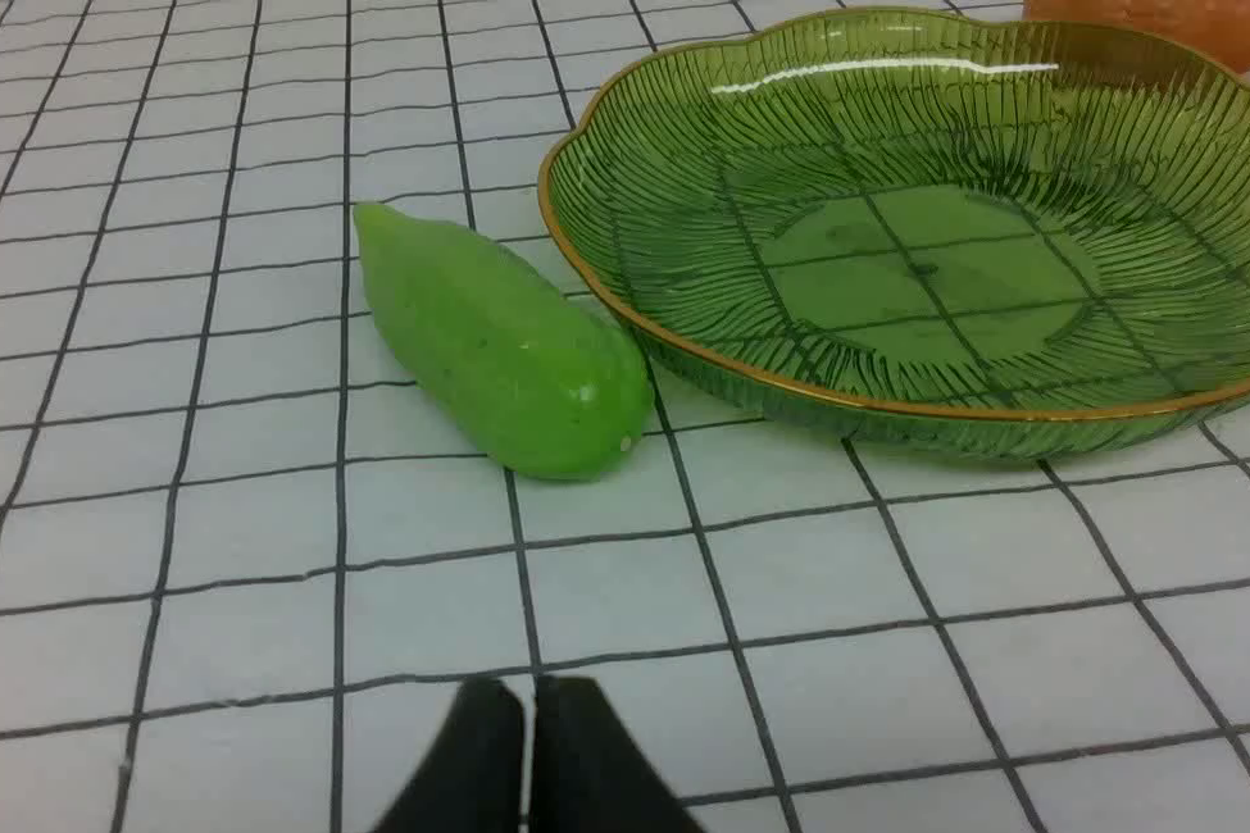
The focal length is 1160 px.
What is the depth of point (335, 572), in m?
0.304
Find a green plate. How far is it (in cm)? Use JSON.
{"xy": [908, 256], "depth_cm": 39.6}
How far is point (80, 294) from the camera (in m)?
0.416
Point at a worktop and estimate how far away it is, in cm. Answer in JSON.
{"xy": [62, 511], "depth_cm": 32.8}
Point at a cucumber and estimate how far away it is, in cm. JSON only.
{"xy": [504, 347], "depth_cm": 30.5}
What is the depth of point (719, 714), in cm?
26.2
